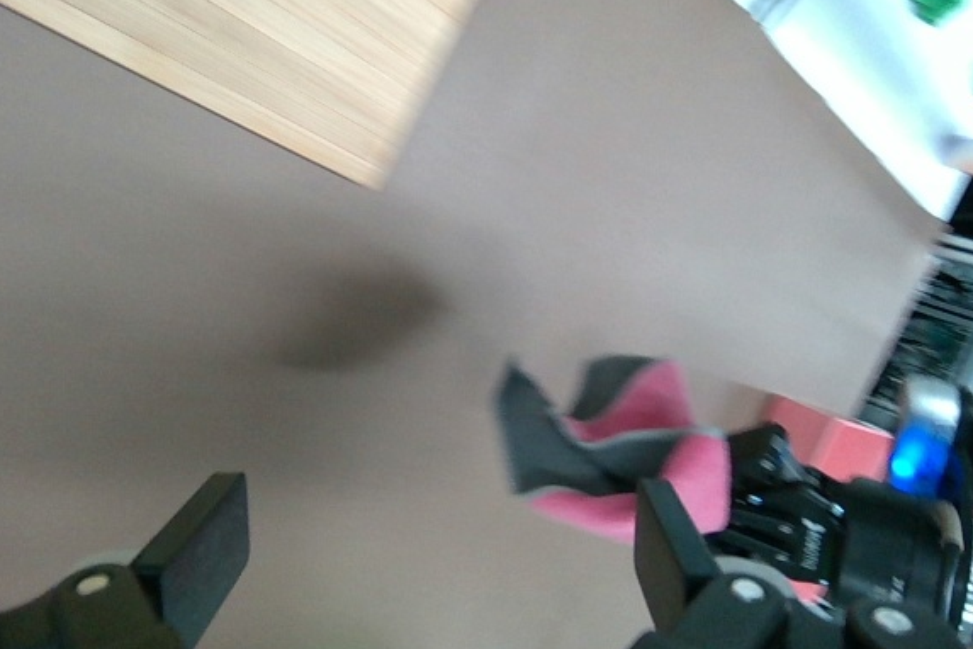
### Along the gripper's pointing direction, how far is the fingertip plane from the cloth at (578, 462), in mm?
160mm.

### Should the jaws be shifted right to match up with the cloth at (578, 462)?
Yes.

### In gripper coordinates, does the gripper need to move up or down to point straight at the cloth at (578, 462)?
Down.

